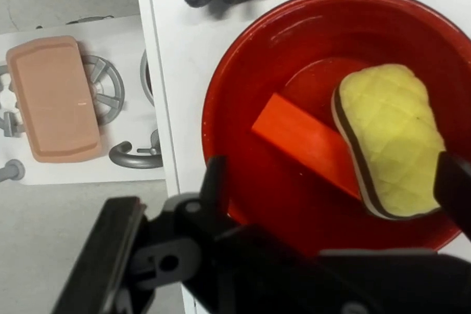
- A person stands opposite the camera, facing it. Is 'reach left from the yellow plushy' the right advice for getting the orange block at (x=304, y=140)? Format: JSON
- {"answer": "no"}
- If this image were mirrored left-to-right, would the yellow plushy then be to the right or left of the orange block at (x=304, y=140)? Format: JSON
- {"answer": "left"}
